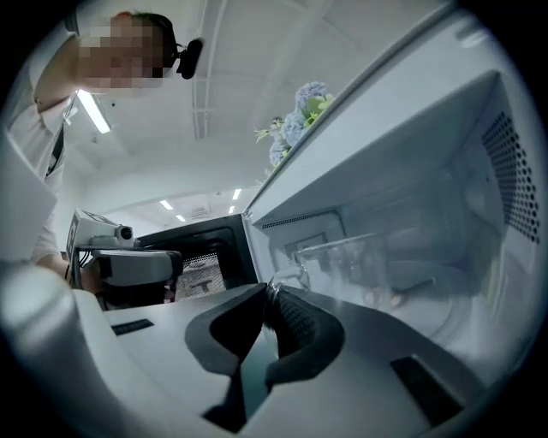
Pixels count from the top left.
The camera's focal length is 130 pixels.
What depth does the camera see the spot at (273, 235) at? I'd estimate 0.25 metres.
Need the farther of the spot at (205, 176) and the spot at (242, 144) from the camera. That would be the spot at (242, 144).
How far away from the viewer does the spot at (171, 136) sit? Maybe 2.02 metres.
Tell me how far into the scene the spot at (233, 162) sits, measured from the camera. The depth is 2.63 metres.
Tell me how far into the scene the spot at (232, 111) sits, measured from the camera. Somewhere near 2.13 metres.
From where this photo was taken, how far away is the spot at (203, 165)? 2.36 metres.
